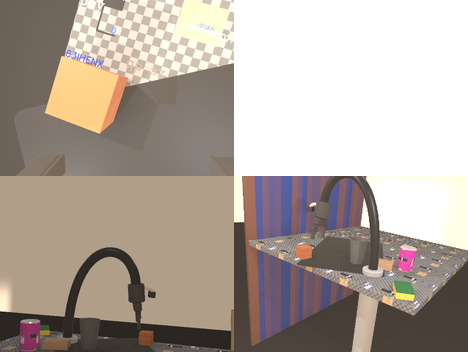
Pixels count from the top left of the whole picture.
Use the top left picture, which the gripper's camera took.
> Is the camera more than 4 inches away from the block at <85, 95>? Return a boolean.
true
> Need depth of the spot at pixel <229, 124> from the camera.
about 7 inches
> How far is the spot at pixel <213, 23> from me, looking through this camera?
about 7 inches
